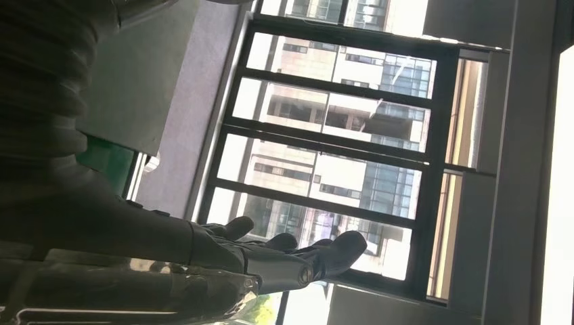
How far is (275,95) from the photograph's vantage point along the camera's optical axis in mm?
2822

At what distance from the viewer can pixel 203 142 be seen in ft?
8.07

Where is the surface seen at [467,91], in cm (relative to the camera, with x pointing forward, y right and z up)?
(253.2, 158.9, 66.0)

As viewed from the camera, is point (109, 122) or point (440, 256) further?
point (440, 256)

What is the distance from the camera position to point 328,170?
8.684 feet

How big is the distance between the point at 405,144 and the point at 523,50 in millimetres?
1109

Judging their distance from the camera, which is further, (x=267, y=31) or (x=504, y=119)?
(x=267, y=31)

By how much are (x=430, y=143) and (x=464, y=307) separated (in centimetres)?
132.1

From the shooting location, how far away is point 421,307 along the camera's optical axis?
227.2 centimetres

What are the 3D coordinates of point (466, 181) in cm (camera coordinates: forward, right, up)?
(238.5, 148.9, -12.1)

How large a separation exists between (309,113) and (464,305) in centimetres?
202.3

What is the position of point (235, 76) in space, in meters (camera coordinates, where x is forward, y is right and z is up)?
(2.800, -0.489, 0.862)

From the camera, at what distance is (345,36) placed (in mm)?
2740

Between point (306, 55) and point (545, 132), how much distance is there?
79.21 inches

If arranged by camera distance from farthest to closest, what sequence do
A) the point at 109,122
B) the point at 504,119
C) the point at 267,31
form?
the point at 267,31 > the point at 504,119 > the point at 109,122

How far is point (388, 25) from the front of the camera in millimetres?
2761

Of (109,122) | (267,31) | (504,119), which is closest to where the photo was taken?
(109,122)

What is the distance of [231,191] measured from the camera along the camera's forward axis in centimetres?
271.0

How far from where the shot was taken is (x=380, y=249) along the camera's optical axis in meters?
2.45

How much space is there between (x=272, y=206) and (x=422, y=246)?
1.30 m

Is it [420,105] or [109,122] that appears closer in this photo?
[109,122]

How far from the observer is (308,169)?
2.67 metres

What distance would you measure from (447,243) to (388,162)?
2.652ft
